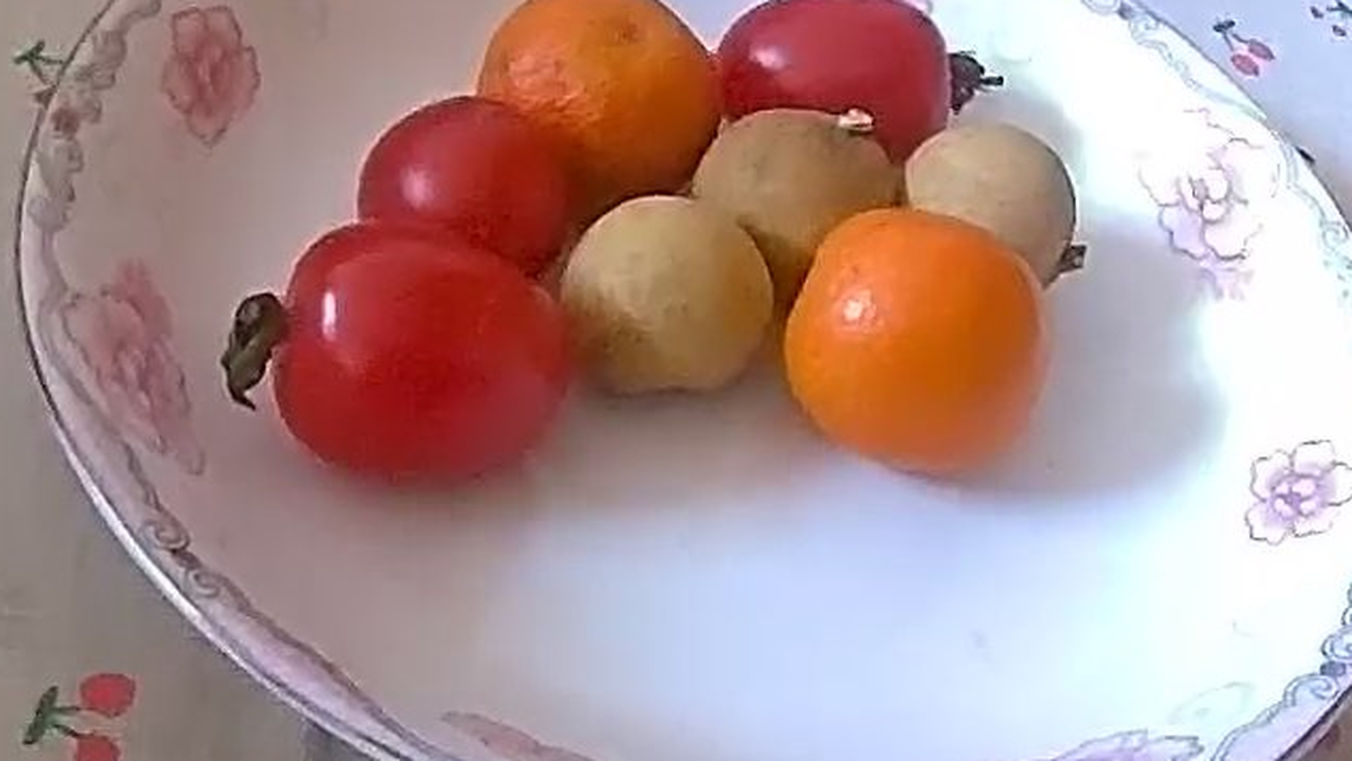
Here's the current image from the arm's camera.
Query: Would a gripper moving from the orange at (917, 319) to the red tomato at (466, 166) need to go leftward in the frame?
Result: yes
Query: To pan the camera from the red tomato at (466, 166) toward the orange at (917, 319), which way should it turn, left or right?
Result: right
